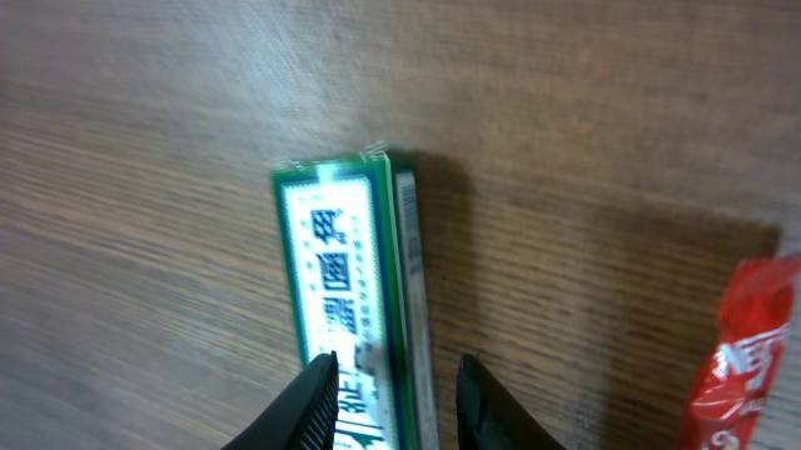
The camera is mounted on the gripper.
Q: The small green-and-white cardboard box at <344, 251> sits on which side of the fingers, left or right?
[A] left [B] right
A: A
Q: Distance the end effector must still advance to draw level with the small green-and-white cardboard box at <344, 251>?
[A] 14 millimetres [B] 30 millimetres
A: A
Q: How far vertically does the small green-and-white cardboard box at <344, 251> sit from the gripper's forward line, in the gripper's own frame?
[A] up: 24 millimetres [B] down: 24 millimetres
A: A
